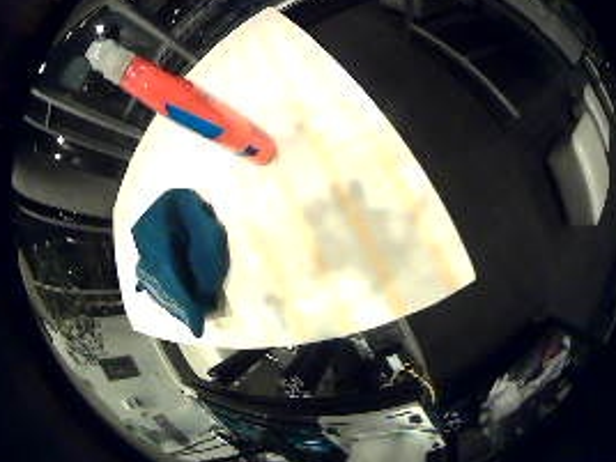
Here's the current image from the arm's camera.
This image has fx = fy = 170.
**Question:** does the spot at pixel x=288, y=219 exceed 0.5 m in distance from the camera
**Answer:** No

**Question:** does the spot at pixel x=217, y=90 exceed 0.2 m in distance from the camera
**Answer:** Yes

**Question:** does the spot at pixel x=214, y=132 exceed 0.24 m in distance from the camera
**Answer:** No

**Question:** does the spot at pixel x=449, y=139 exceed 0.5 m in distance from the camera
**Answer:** Yes

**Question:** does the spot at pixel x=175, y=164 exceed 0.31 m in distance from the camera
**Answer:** Yes

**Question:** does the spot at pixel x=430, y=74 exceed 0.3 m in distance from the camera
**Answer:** Yes

